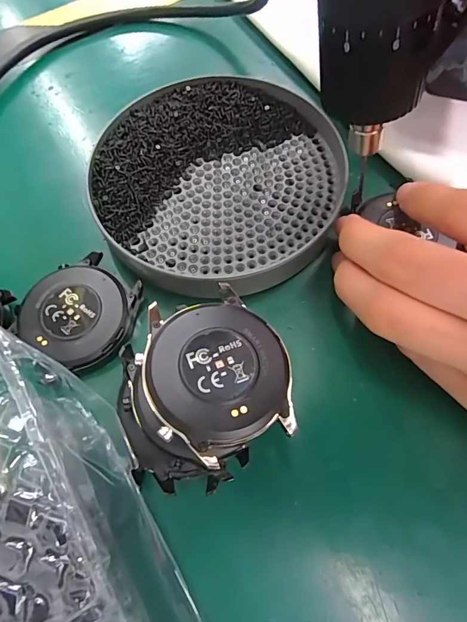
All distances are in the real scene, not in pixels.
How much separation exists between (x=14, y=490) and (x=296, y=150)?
177 mm

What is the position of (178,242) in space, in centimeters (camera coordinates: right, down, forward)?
(-2.4, -3.0, 17.7)

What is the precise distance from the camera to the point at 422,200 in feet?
0.507

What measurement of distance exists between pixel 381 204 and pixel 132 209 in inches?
4.35

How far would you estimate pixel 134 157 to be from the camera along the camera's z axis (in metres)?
0.186

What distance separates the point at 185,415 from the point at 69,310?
75 millimetres

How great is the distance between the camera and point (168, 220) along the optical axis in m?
0.181

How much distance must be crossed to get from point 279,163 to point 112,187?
0.257 ft

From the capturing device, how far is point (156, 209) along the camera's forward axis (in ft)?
0.602

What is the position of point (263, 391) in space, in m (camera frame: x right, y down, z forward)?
(0.009, 0.024, 0.120)

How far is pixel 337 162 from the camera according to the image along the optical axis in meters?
0.190

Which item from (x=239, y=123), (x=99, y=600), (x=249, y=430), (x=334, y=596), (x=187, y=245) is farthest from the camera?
(x=334, y=596)

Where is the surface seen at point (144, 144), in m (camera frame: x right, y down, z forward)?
(-0.042, -0.078, 0.189)

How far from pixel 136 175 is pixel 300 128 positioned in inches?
3.27

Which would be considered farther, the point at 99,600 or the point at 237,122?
the point at 237,122

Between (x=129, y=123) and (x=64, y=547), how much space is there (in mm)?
176

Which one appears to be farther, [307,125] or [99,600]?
[307,125]

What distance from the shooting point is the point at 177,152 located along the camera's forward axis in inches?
7.56

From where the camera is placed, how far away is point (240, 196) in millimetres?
186

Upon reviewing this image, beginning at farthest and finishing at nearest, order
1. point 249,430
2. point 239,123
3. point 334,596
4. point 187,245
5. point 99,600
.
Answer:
point 334,596 → point 239,123 → point 187,245 → point 249,430 → point 99,600

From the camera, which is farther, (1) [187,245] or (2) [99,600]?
(1) [187,245]

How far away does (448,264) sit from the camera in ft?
0.397

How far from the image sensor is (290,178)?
18.9cm
